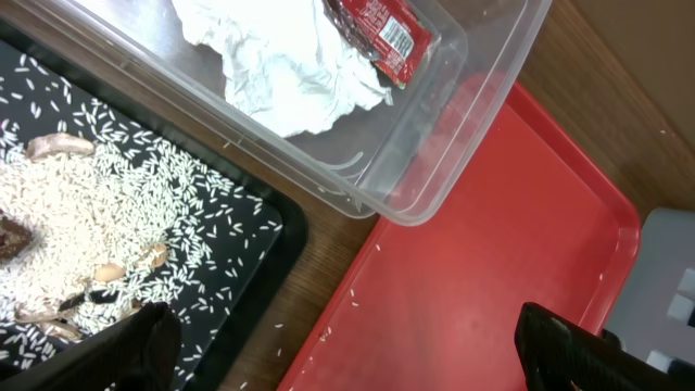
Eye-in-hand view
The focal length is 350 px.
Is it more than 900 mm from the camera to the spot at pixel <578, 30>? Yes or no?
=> No
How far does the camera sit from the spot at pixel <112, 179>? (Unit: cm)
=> 22.4
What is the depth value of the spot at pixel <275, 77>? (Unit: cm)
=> 24.4
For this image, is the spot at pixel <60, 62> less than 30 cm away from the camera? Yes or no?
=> Yes
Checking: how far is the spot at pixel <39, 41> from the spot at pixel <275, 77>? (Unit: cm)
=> 13.6
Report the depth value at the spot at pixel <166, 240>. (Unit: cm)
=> 23.7
